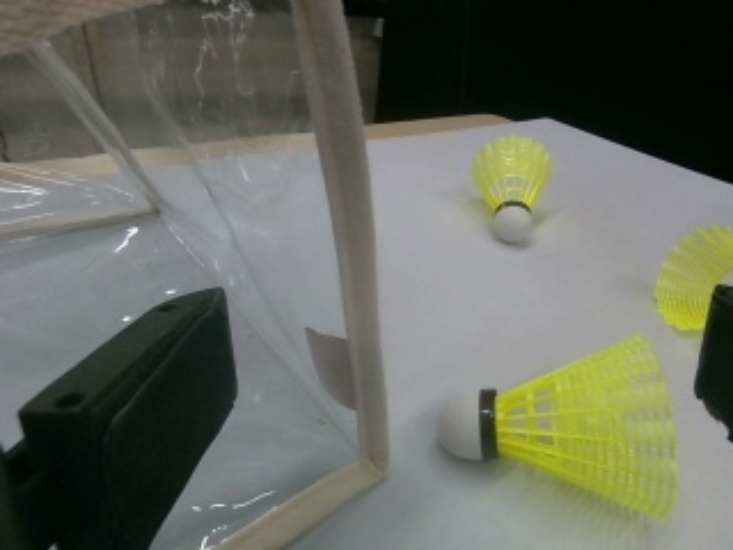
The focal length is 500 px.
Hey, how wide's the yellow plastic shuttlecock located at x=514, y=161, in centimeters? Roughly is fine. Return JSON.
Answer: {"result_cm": 5}
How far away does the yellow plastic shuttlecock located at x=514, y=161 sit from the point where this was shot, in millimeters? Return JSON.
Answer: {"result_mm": 376}
